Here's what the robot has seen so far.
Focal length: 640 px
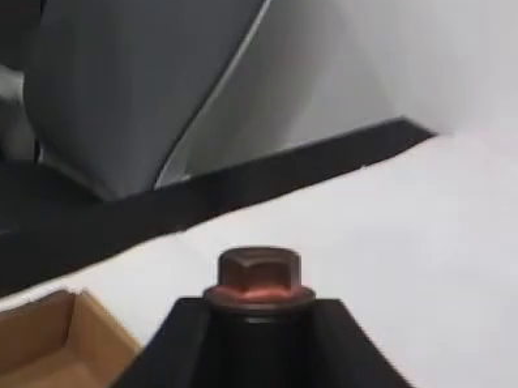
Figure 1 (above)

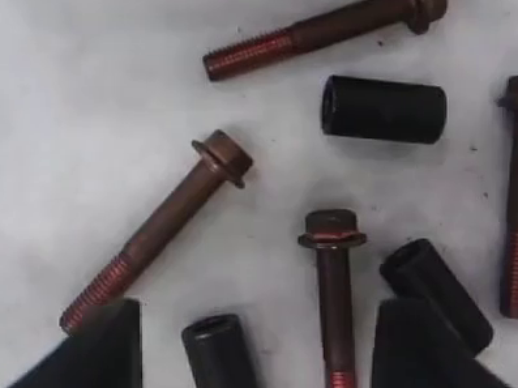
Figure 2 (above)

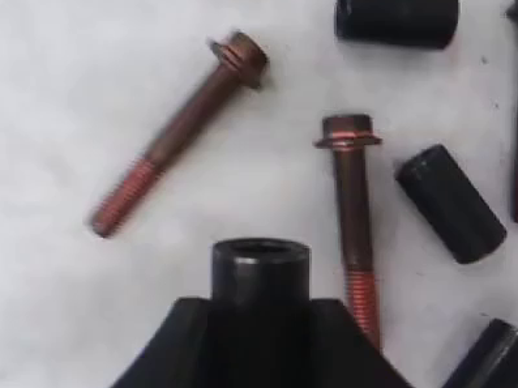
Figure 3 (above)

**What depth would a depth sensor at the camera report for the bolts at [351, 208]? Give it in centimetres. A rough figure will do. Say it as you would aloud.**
nineteen centimetres

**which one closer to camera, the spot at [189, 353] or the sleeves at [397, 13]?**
the spot at [189, 353]

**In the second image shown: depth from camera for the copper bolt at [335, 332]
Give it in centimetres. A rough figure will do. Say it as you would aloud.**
nineteen centimetres

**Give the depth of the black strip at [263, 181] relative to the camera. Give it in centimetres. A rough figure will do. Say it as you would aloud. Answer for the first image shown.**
fifty-eight centimetres

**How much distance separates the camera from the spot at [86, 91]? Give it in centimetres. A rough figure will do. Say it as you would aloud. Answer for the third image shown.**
nineteen centimetres

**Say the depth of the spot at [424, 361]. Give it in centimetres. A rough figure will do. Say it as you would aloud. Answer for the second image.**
nine centimetres

